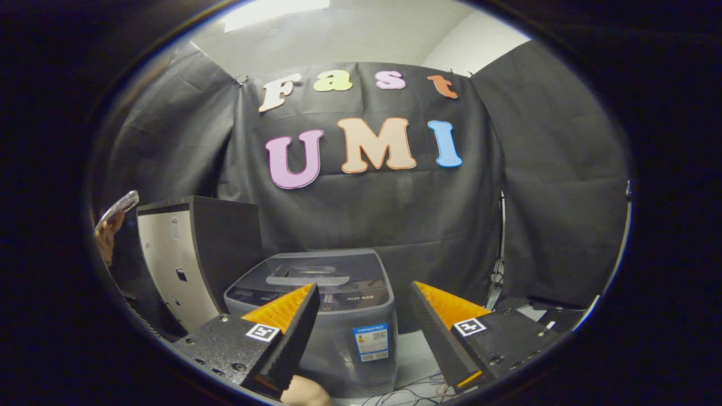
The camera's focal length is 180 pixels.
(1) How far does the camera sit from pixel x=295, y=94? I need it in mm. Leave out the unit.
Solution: 647
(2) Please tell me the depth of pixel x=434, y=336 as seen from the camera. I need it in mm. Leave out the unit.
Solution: 79
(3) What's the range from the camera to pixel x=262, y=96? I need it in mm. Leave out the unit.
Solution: 627
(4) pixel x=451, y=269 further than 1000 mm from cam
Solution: No
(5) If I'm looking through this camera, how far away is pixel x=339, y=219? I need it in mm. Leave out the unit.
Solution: 660
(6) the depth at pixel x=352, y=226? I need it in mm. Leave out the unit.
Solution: 663
